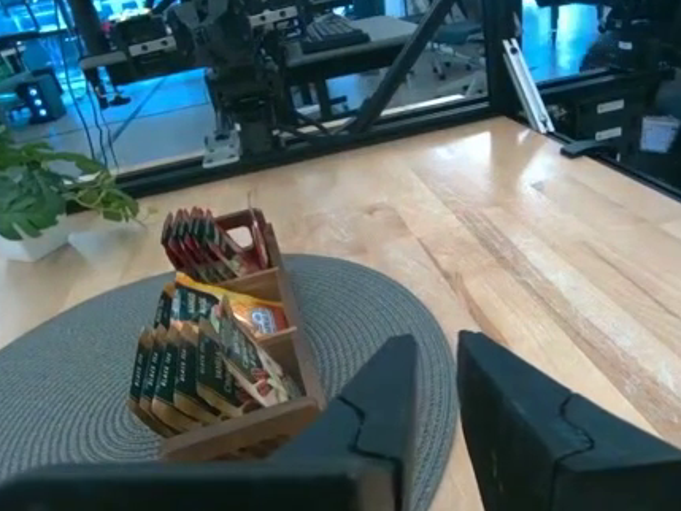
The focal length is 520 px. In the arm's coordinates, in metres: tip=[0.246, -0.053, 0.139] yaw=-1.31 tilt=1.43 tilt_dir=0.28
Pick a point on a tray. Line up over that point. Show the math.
Tray: at (232, 427)
Where the gripper would land: below the picture
Offset right in the picture ≈ -0.093 m
Offset up in the picture ≈ 0.079 m
Picture right, in the arm's axes = (cos(yaw), sin(yaw)) = (cos(-1.31), sin(-1.31)) = (0.258, -0.966)
Picture up, in the arm's axes = (-sin(yaw), cos(yaw)) = (0.966, 0.258)
Move = offset right × picture right + offset up × picture up = -0.093 × (0.258, -0.966) + 0.079 × (0.966, 0.258) = (0.052, 0.110) m
Goal = tip + move = (0.246, -0.053) + (0.052, 0.110) = (0.298, 0.057) m
Distance to move = √(0.052² + 0.110²) = 0.122 m
Lined up to begin with (within 0.02 m)? 0.122 ≥ 0.02, so no
